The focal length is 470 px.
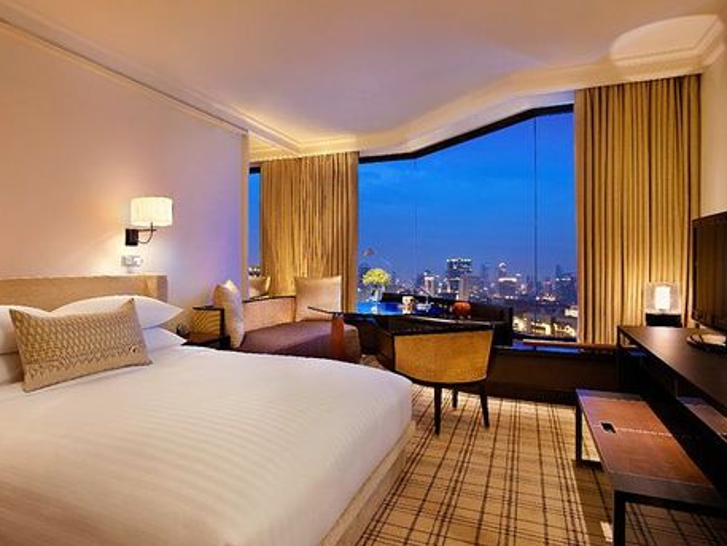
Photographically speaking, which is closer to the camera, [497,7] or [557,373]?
[497,7]

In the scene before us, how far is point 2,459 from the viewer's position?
1.36m

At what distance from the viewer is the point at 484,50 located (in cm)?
379

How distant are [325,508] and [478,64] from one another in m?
3.69

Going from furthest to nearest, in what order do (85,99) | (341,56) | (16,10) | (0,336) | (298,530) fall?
(341,56)
(85,99)
(16,10)
(0,336)
(298,530)

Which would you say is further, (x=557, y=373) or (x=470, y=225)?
(x=470, y=225)

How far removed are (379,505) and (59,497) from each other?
5.11 ft

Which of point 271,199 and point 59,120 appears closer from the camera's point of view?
point 59,120

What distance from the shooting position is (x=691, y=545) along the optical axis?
233 centimetres

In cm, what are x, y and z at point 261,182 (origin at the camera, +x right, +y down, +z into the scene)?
(-149, -131, 659)

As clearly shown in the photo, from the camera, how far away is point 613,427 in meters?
2.58

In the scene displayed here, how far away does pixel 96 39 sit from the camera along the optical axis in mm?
2980

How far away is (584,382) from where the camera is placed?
4.24 meters

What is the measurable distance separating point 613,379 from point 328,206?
145 inches

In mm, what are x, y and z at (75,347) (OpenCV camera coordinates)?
(-1414, 367, 2143)

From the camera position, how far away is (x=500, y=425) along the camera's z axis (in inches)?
146

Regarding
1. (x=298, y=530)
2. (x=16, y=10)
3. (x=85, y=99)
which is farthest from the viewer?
(x=85, y=99)

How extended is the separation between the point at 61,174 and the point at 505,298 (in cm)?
450

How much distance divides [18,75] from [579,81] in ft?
14.4

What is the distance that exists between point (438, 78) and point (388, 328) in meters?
2.41

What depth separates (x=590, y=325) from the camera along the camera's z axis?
4.55 meters

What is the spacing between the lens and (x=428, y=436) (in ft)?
11.2

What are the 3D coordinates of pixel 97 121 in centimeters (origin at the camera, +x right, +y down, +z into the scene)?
(-197, -112, 319)
